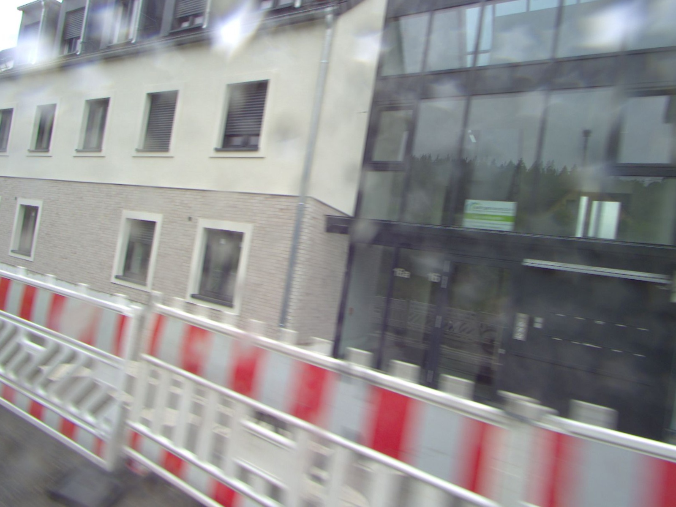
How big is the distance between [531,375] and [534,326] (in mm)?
767

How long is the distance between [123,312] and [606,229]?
939cm

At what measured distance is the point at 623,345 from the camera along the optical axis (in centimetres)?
640

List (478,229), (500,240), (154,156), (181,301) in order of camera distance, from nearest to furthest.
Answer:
(500,240) < (478,229) < (181,301) < (154,156)

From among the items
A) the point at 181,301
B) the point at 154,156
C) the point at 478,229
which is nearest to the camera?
the point at 478,229

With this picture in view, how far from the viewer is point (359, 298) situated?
376 inches

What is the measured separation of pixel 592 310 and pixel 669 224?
1565 millimetres

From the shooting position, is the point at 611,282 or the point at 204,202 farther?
the point at 204,202

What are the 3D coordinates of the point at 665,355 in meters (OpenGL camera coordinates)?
(4.65, -1.40, -6.19)

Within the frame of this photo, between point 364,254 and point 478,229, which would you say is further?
point 364,254

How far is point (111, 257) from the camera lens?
9497 millimetres

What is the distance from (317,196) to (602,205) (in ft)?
14.8

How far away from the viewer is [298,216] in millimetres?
7082

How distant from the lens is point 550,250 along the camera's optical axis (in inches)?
276

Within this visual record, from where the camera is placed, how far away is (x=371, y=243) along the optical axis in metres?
8.44

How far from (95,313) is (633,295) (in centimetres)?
1016

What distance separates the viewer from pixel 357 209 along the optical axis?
8.66 m

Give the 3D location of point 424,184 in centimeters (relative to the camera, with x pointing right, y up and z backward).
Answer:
(259, 201, -1286)

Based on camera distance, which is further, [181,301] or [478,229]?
[181,301]

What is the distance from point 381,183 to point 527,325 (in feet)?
14.7

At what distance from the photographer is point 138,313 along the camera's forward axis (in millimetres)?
8833

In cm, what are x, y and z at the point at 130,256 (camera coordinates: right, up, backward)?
(-486, -6, -948)

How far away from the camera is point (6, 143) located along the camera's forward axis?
41.9 ft
